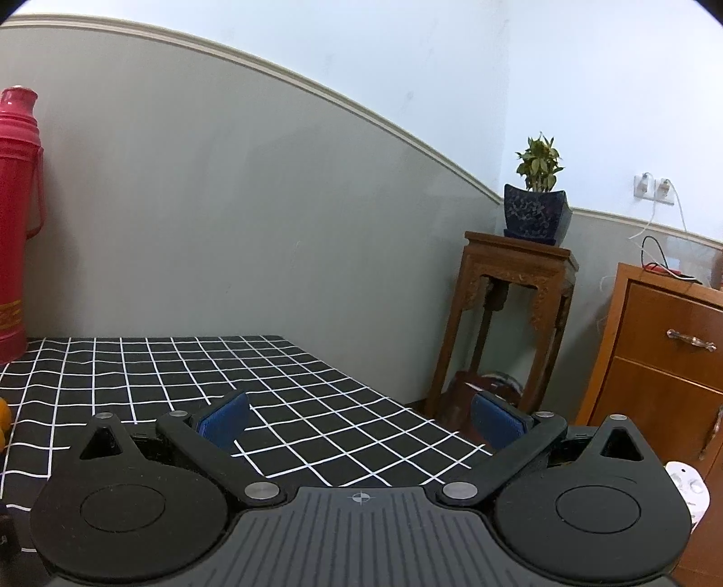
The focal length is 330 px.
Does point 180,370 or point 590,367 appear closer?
point 180,370

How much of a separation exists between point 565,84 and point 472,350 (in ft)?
3.950

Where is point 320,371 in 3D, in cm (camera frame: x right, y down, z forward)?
(-6.4, 9.5, 53.5)

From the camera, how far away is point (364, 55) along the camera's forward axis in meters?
0.671

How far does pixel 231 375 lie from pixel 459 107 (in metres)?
1.070

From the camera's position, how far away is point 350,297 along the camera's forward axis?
2.680ft

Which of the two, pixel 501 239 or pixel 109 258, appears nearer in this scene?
pixel 109 258

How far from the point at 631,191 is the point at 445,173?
2.354ft

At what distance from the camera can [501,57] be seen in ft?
3.595

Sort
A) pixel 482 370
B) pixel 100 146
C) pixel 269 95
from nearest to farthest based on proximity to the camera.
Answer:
pixel 100 146, pixel 269 95, pixel 482 370

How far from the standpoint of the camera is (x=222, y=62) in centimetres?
46.2

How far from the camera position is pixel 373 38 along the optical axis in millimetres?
670

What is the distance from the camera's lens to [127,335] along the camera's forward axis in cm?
47.7

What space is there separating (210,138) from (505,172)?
1.148 metres

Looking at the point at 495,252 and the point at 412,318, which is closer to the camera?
the point at 495,252

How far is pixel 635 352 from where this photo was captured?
0.584 m

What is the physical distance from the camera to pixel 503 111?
3.812ft

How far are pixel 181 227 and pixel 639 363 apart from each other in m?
0.990

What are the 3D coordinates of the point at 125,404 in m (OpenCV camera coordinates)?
(-0.254, 0.100, 0.292)

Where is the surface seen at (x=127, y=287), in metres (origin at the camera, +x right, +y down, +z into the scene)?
(-0.387, -0.041, 0.464)

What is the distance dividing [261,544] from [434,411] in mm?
1057

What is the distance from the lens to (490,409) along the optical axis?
11.1 cm

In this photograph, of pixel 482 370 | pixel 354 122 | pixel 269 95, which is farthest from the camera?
pixel 482 370
